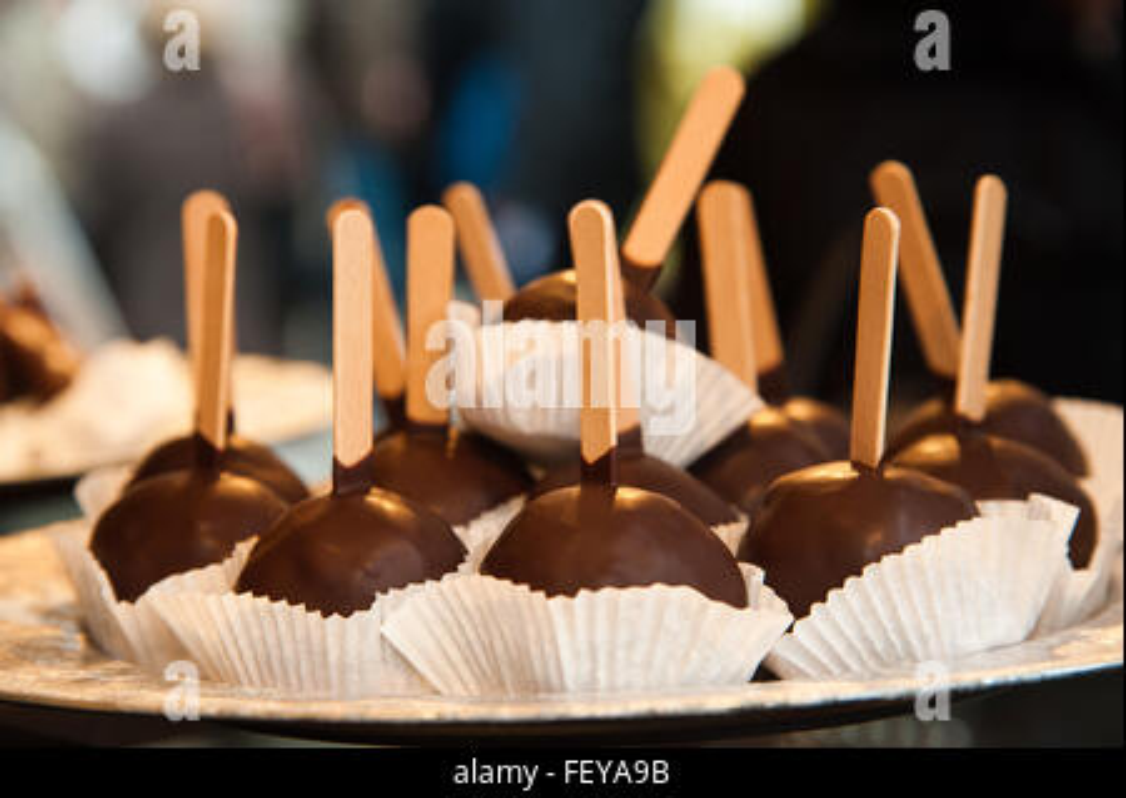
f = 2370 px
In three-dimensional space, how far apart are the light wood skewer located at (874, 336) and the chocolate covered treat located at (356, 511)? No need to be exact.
about 13 cm
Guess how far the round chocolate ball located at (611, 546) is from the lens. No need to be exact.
about 55 cm
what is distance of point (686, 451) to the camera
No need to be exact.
about 65 cm
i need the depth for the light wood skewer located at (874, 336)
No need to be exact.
about 59 cm
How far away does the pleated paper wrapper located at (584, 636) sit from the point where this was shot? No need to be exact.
about 54 cm
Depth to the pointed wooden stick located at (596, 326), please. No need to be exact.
about 57 cm
